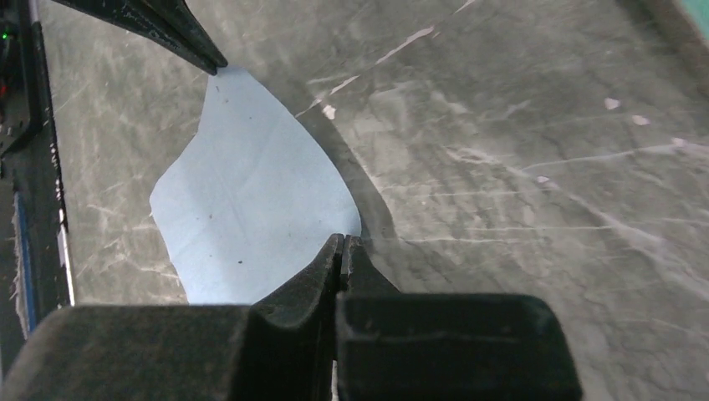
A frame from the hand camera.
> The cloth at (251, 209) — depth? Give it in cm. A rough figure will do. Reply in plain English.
That's 20 centimetres.
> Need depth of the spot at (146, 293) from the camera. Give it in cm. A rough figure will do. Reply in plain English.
Around 24 centimetres.
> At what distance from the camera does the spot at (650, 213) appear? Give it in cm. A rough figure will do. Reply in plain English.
12 centimetres or so.
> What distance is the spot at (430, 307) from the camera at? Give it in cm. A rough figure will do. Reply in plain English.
It's 3 centimetres away.
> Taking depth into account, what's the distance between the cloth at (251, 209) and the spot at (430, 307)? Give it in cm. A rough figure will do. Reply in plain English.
18 centimetres or so.
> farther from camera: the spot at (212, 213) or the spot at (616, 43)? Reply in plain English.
Farther: the spot at (212, 213)
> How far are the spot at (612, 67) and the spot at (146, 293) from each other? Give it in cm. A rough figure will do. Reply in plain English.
Close to 28 centimetres.
